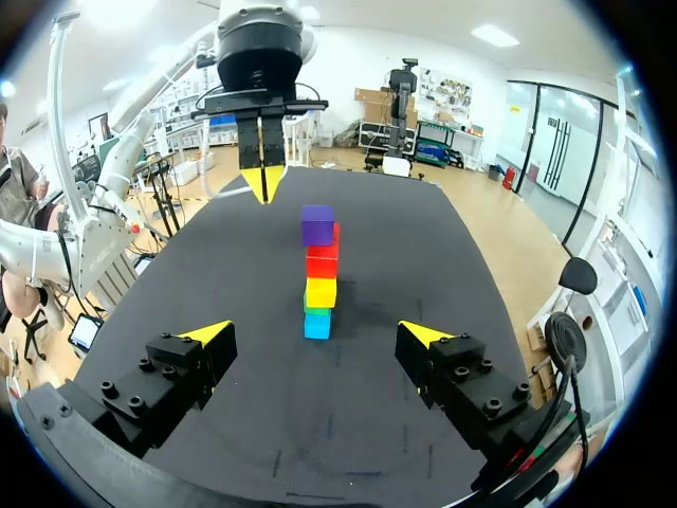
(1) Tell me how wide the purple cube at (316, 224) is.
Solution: 3 cm
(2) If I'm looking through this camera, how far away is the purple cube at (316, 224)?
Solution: 21 cm
